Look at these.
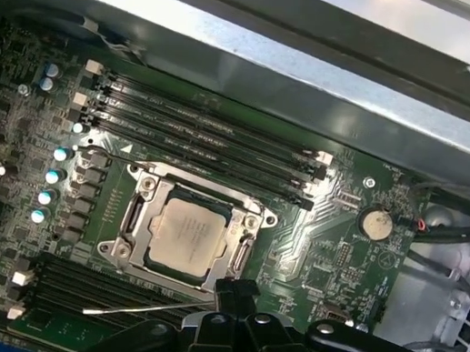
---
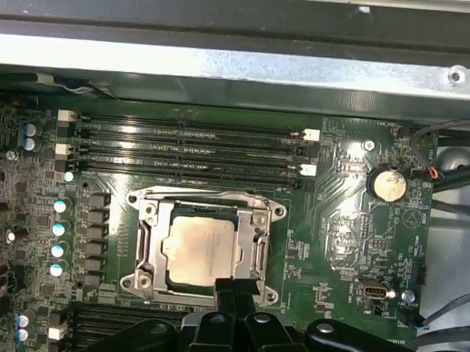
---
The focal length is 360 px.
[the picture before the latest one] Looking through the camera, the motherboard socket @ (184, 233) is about 9.0 inches away.
